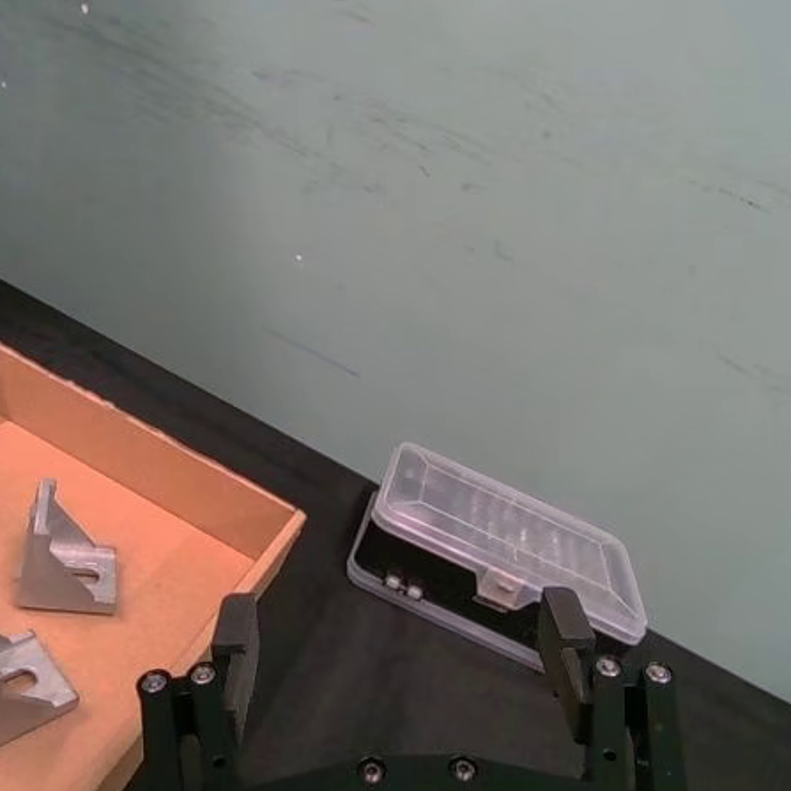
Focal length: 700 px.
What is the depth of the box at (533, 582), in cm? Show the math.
True size ~ 15.8 cm
Edges: (369, 506), (643, 633)
Size in the image = sqrt((643 - 369)**2 + (633 - 506)**2) = 302 px
Depth = focal length * true size / size in the image = 700 * 15.8 / 302 = 36.6 cm
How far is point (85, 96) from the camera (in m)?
0.756
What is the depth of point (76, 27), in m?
0.738
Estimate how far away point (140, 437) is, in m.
0.363
